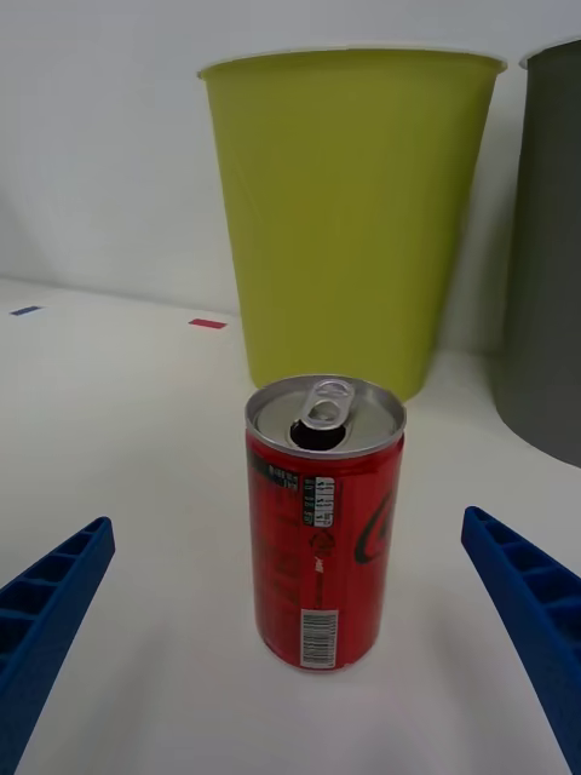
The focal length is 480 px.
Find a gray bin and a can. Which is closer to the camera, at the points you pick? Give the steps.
Gray bin: at (538, 385), depth ≈ 30.4 cm
Can: at (323, 475), depth ≈ 13.5 cm
Compare the depths: 13.5 < 30.4
Closer: can
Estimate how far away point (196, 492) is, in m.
0.282
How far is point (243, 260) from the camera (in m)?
0.344
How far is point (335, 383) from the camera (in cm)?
16.8
